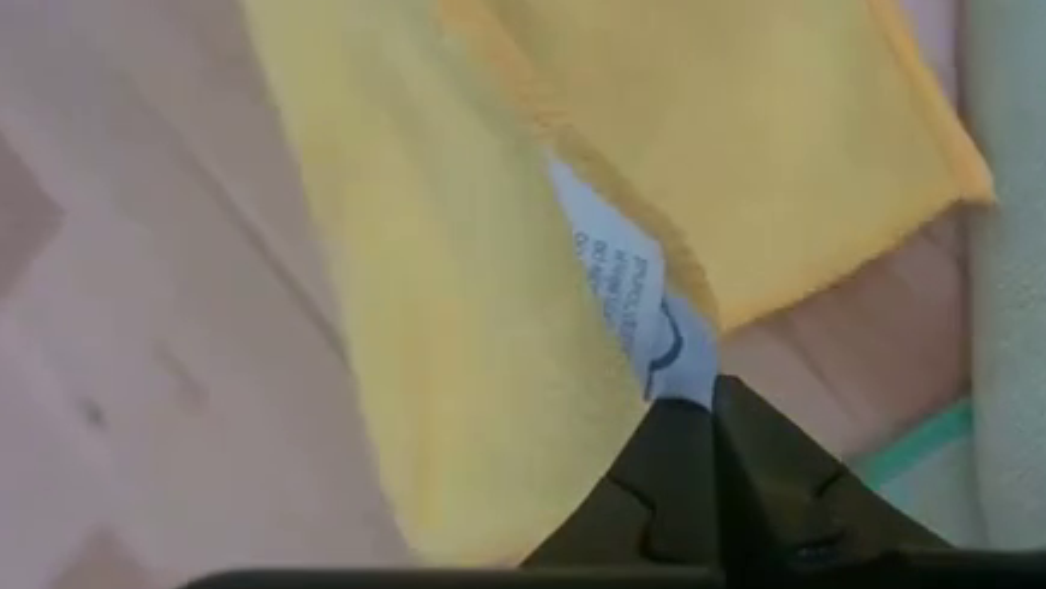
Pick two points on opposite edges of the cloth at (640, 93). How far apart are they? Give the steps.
Physical size ≈ 14.8 cm
Endpoints: (311, 206), (894, 7)
Apparent size = √((894 − 311)² + (206 − 7)²) = 616 px
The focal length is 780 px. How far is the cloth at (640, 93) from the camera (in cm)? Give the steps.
Depth = focal length × physical size / apparent size = 780 × 14.8 / 616 = 18.7 cm
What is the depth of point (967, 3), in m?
0.16
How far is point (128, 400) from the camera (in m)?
0.22
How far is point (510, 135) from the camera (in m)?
0.18
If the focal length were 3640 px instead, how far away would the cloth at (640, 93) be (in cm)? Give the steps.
Depth = focal length × physical size / apparent size = 3640 × 14.8 / 616 = 87.5 cm
